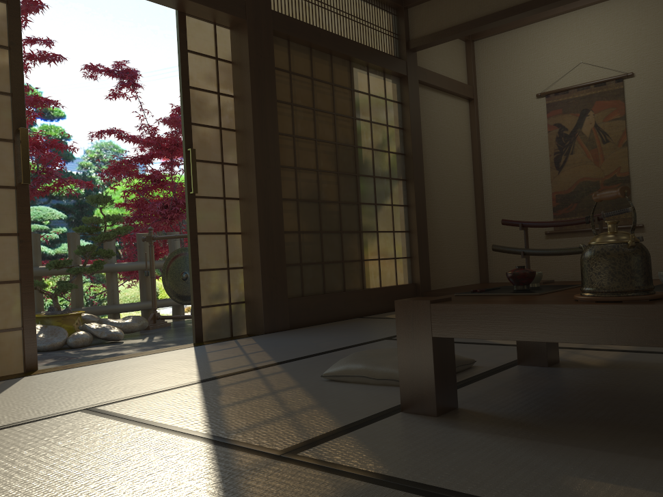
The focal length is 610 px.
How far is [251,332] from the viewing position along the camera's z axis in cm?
434

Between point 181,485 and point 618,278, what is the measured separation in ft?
3.85

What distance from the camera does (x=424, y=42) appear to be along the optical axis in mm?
5749

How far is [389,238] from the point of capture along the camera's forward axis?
563 centimetres

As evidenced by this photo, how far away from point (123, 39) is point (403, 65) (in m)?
6.41

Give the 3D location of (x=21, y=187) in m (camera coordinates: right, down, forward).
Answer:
(-1.66, -0.33, 3.25)

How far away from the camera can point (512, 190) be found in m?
6.68

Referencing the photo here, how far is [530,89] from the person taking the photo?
21.4ft

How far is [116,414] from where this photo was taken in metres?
2.09

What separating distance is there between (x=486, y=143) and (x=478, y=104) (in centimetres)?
46

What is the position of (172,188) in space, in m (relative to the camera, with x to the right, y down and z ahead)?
(-2.06, -0.78, 7.85)

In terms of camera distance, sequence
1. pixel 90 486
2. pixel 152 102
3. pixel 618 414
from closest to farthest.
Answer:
pixel 90 486 < pixel 618 414 < pixel 152 102

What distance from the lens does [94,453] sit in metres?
1.65

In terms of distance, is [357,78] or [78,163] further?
[78,163]

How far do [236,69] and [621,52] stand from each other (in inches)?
153

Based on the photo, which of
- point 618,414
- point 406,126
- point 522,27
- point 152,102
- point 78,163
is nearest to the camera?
point 618,414

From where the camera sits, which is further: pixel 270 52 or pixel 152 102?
pixel 152 102

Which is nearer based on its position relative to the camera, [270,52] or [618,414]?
[618,414]

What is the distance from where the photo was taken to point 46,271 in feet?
19.0

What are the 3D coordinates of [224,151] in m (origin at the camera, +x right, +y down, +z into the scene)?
(-0.76, -0.69, 4.33)

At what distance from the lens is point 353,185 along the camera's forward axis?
17.2 ft

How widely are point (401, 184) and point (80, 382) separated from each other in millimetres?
3770

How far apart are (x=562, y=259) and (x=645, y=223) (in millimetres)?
875
